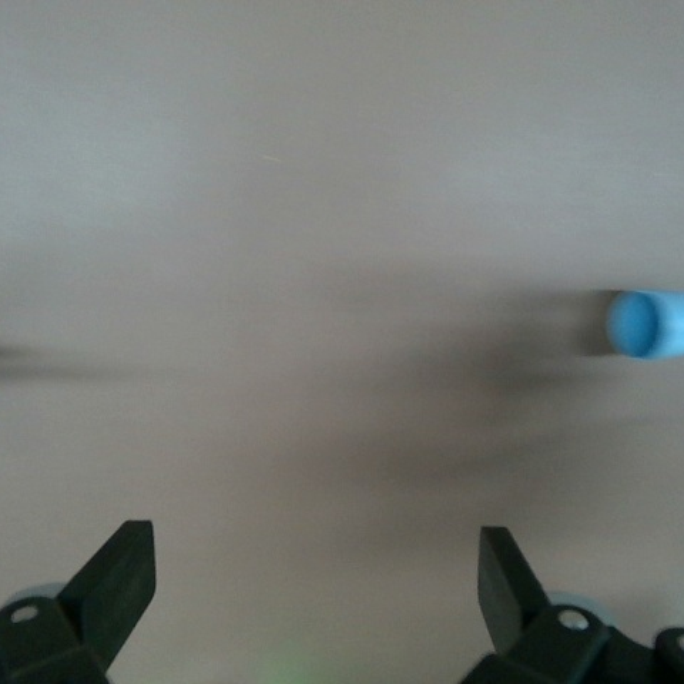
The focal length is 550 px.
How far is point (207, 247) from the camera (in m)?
0.540
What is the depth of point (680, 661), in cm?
9.4
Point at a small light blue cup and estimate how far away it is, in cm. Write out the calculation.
Position in the image: (653, 324)
Opposite edges: (674, 292), (674, 355)
Size in pixels = 355 − 292 = 63 px
Physical size ≈ 6.9 cm
Distance = focal length × physical size / size in pixels = 550 × 6.9 / 63 = 60.2 cm
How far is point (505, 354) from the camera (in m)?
0.624
